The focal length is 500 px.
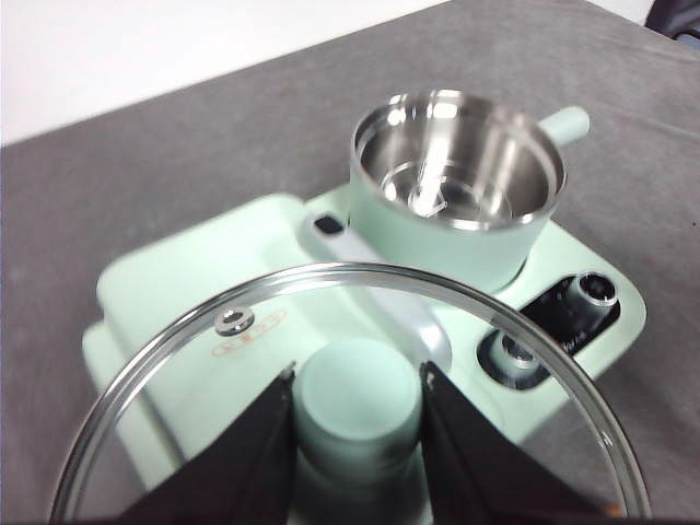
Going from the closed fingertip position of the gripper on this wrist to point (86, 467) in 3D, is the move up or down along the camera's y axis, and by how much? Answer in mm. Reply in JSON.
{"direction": "down", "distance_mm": 27}

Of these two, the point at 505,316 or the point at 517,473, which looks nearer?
the point at 517,473

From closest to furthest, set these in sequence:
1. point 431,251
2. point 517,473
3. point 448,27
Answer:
1. point 517,473
2. point 431,251
3. point 448,27

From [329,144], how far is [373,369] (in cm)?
50.1

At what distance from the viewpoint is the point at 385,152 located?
400mm

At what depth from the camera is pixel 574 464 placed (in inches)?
14.38

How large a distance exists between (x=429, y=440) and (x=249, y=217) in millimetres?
308

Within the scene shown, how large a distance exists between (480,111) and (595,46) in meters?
0.500

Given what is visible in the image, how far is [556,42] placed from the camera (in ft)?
2.543

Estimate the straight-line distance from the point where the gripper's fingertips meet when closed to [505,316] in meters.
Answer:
0.075

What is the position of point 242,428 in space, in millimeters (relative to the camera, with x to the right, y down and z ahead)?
(-21, 30, 91)

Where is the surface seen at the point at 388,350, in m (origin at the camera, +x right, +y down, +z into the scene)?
(0.007, 0.021, 0.117)

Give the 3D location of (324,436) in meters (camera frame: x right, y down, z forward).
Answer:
(-0.007, 0.036, 0.103)

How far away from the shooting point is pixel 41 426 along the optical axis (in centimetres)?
36.1

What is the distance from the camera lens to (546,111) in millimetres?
657

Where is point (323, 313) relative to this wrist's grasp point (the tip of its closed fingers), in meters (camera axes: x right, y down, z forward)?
(-0.024, 0.004, 0.209)

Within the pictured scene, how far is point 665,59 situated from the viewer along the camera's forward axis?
2.500 ft

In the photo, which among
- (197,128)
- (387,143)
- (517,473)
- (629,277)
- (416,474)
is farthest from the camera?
(197,128)

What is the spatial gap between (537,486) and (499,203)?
14.60 inches

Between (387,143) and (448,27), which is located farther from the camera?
(448,27)

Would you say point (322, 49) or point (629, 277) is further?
point (322, 49)

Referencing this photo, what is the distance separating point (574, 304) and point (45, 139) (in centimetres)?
57.6

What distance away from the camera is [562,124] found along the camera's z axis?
43.4 centimetres

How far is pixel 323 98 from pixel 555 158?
1.165ft

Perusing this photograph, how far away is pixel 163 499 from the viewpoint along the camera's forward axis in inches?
2.82

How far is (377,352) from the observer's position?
4.60 inches

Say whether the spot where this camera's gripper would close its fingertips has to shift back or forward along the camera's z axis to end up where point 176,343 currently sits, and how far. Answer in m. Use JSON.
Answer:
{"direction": "forward", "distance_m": 0.042}
